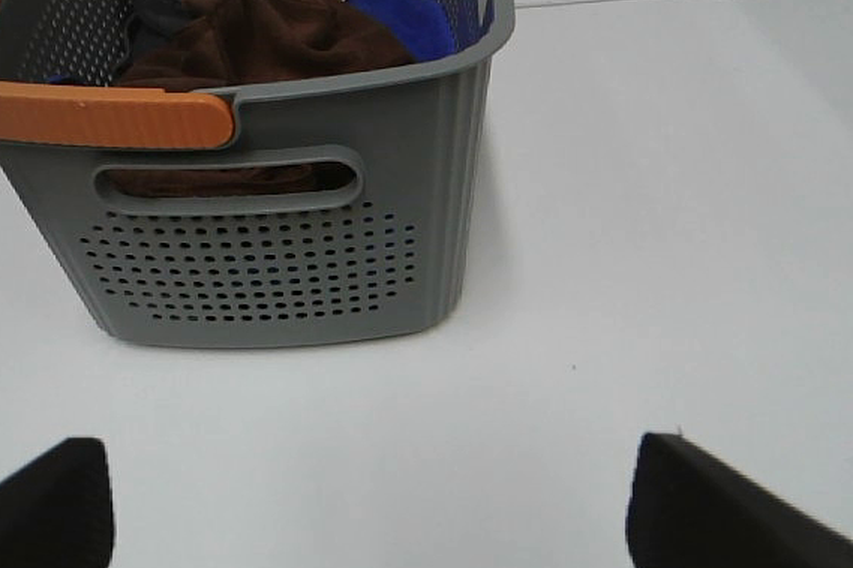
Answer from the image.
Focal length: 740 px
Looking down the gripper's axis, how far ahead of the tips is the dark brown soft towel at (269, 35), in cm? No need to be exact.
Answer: 35 cm
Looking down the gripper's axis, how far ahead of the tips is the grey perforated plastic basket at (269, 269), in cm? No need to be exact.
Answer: 26 cm
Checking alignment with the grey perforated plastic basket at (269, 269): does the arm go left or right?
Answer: left
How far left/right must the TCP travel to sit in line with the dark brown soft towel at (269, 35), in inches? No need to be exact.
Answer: left: 2 in
